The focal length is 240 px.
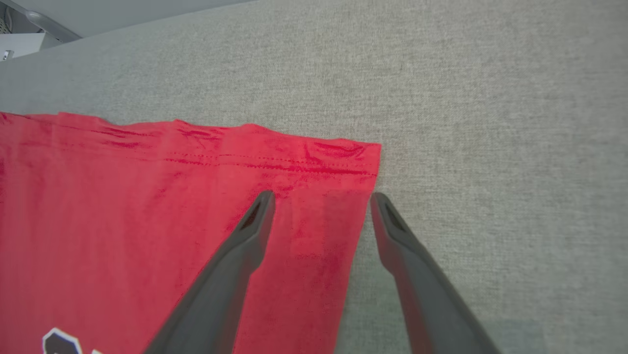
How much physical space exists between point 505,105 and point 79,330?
0.924ft

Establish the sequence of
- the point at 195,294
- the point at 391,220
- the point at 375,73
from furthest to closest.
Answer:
the point at 375,73 → the point at 391,220 → the point at 195,294

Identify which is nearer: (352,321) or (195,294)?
(195,294)

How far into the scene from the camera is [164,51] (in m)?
0.180

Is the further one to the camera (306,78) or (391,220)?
(306,78)

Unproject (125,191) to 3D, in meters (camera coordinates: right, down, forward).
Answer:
(-0.121, 0.010, 0.152)

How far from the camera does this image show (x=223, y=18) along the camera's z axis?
0.179 metres

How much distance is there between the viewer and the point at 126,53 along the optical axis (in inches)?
7.40

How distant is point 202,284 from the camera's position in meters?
0.062

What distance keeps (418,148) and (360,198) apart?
0.041 m

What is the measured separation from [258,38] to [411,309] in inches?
7.03

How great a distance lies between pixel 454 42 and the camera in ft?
0.453

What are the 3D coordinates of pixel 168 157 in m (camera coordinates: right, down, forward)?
(-0.091, -0.012, 0.149)

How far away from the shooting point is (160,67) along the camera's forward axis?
0.576 feet

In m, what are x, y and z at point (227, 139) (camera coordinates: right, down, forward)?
(-0.050, -0.021, 0.141)

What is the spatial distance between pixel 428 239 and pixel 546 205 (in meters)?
0.058

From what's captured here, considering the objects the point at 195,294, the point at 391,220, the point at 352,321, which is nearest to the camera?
the point at 195,294

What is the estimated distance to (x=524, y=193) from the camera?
0.113 metres

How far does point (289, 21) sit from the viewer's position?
0.165 meters

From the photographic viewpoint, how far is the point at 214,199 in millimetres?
139

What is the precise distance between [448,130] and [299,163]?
8.1cm

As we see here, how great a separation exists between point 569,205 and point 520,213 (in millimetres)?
23

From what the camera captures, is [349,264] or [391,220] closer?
[391,220]
